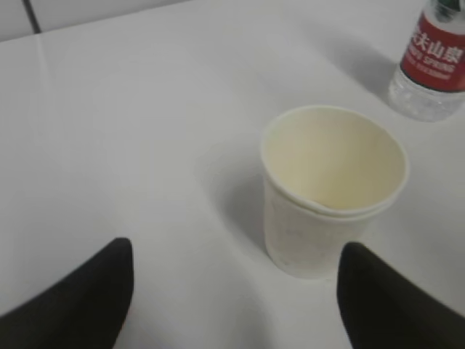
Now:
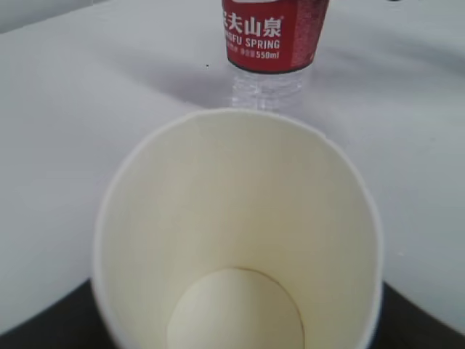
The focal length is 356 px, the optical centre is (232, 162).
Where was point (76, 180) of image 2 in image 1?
[258, 113]
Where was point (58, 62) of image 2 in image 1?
[253, 28]
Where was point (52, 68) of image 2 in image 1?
[249, 32]
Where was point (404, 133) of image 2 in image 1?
out of view
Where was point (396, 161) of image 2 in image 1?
out of view
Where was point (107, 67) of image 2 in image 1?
[289, 37]
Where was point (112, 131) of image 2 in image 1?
[285, 85]
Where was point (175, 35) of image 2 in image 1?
[348, 17]
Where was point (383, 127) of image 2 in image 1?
out of view
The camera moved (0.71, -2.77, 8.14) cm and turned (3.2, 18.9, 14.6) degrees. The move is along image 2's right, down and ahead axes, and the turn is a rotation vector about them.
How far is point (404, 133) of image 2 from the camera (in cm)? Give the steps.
Same point in image 1: out of view, so can't triangulate
Depth by eye ≈ 28.1 cm
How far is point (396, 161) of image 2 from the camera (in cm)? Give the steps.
Same point in image 1: out of view, so can't triangulate
Depth by eye ≈ 25.5 cm
